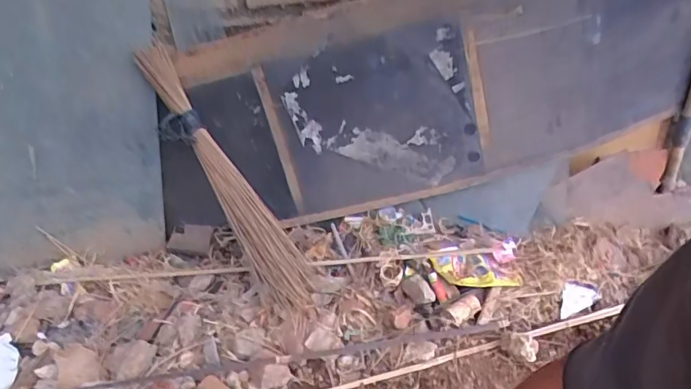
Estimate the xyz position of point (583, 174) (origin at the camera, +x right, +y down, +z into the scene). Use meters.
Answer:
(0.555, -0.048, 1.205)

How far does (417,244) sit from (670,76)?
2.261 feet

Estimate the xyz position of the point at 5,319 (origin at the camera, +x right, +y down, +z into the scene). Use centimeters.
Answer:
(-67.9, 24.9, 102.3)

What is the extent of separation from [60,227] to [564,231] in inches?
44.43

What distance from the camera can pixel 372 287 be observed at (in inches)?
40.80

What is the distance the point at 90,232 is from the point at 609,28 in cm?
125.2

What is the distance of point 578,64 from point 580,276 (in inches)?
20.58

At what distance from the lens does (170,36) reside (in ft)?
3.582

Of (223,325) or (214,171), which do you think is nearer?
(223,325)

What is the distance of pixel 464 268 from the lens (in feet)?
3.497

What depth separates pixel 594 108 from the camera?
3.978 ft

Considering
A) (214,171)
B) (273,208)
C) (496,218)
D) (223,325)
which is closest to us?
(223,325)

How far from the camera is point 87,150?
111.1 cm

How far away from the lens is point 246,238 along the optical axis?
1008mm

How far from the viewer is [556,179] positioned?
4.195 ft

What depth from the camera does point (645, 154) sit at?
128.1 cm

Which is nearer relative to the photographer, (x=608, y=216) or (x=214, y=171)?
(x=214, y=171)

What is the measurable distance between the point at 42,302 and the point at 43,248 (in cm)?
13.4

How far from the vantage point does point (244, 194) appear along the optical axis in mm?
1046

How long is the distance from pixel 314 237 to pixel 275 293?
0.665ft

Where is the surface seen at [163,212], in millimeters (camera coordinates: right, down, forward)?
(-415, 40, 1175)

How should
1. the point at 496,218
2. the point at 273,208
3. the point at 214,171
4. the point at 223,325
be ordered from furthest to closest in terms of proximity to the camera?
the point at 496,218 > the point at 273,208 > the point at 214,171 > the point at 223,325

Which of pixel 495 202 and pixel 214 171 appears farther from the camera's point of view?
pixel 495 202
